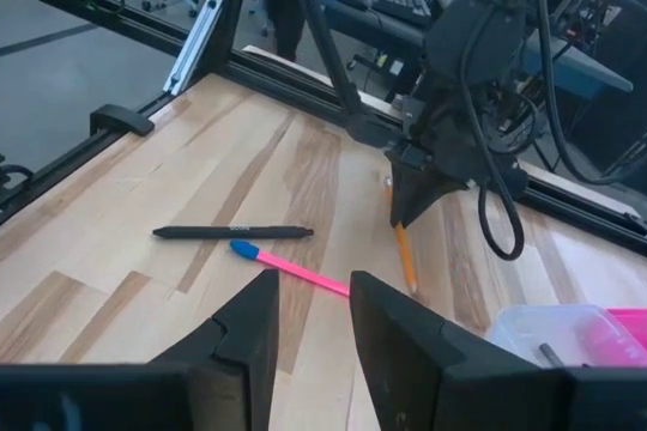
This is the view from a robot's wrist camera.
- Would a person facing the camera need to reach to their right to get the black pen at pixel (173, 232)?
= yes
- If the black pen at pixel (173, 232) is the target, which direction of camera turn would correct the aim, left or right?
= left
